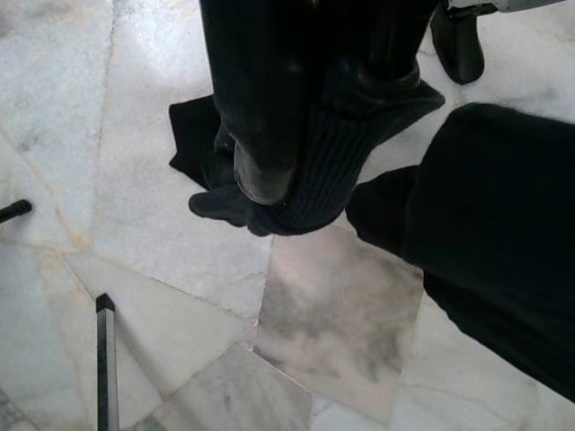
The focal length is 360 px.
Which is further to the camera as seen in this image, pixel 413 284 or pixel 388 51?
pixel 413 284

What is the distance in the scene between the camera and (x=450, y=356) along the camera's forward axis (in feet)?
2.34

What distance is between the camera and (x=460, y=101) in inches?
24.66

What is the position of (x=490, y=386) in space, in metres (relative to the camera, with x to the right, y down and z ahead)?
(0.420, 0.339, 0.734)

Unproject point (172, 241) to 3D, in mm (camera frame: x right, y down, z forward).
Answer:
(-202, 34, 640)

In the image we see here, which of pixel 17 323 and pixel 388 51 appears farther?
pixel 17 323

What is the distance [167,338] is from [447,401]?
22.77 inches

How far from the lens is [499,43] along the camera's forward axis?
61.5 centimetres

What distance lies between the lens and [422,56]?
61.0 centimetres

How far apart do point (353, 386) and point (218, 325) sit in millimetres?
296

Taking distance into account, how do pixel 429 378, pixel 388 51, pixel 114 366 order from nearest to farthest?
1. pixel 388 51
2. pixel 114 366
3. pixel 429 378

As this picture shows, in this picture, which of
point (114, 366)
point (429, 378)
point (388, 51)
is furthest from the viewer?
point (429, 378)

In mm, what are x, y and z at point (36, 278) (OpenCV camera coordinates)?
(-445, 101, 637)

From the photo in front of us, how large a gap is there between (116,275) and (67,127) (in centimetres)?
26.5

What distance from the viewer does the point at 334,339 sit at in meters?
0.69

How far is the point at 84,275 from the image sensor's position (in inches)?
25.26

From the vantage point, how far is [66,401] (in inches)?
26.88

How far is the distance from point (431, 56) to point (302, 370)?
620 mm

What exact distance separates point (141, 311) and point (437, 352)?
57.8 cm

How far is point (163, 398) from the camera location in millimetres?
692

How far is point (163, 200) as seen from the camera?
62.8 cm

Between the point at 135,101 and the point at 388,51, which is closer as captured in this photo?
the point at 388,51

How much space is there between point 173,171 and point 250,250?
0.19 meters
